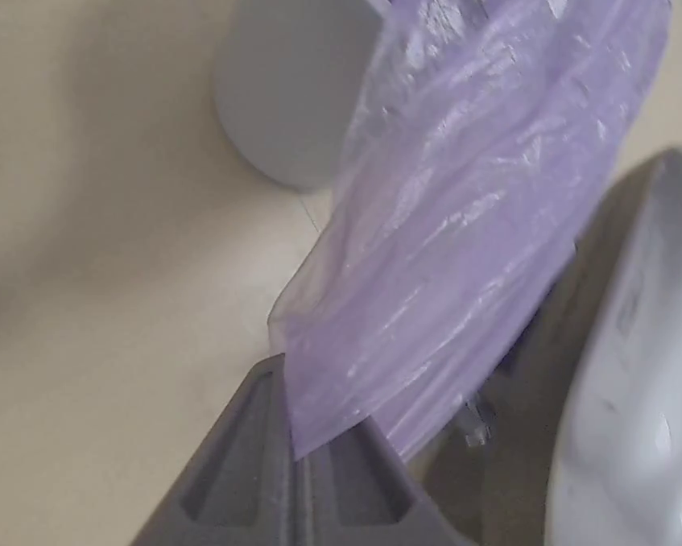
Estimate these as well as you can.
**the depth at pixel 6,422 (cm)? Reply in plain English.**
Pixel 6,422 sits 25.2 cm from the camera.

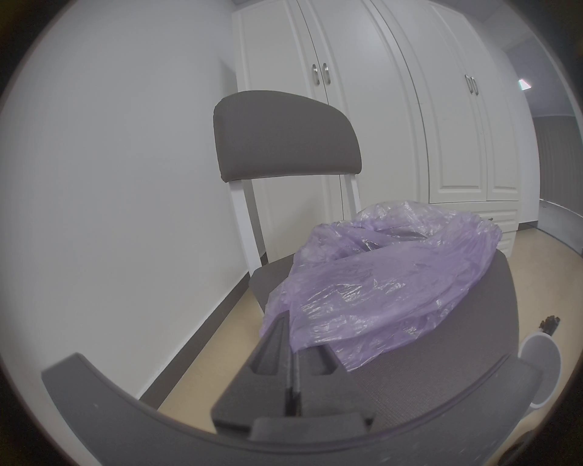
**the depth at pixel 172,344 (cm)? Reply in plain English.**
Pixel 172,344 sits 42.2 cm from the camera.

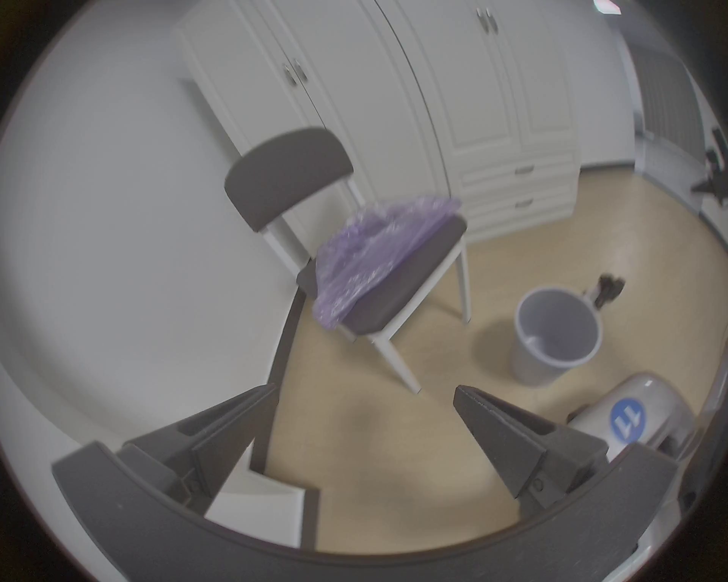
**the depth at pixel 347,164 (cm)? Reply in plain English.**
Pixel 347,164 sits 57.9 cm from the camera.

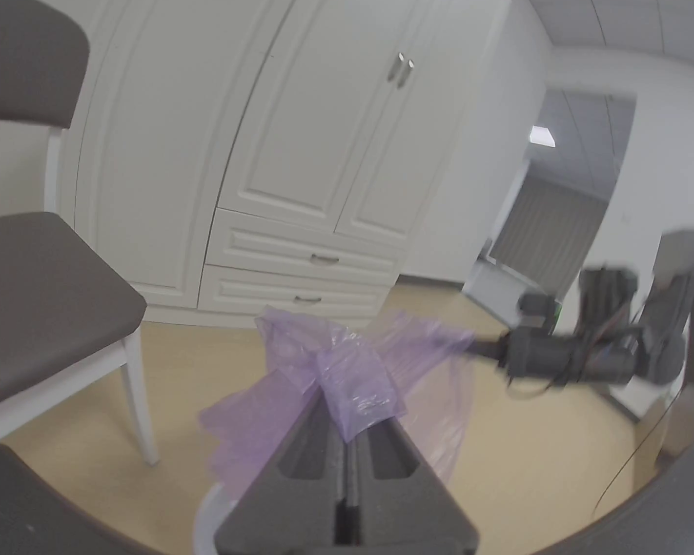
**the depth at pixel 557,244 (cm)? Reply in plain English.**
Pixel 557,244 sits 519.9 cm from the camera.

